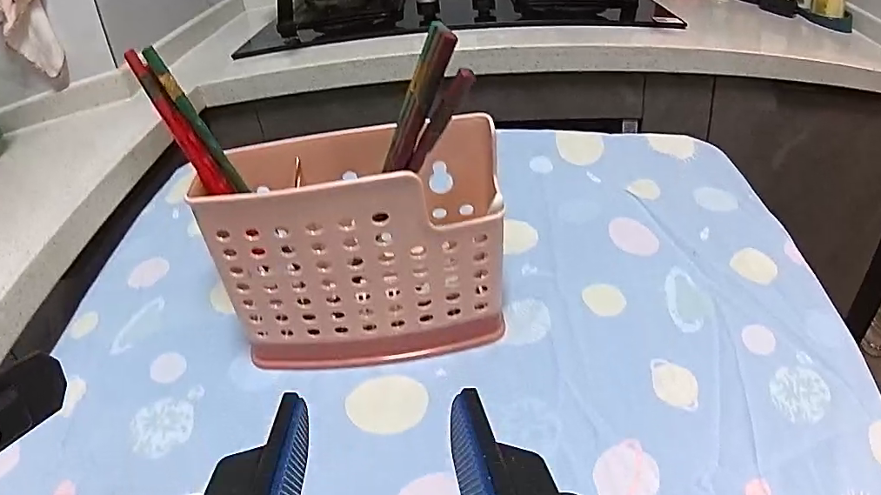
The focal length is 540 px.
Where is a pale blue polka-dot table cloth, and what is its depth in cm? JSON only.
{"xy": [686, 381], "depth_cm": 31.3}
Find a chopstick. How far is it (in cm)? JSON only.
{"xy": [454, 90], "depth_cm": 23.8}
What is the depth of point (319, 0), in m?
0.94
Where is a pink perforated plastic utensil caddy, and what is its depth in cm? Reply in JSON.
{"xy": [353, 267], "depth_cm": 32.3}
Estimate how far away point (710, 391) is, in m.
0.30
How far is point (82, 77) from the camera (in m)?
0.78
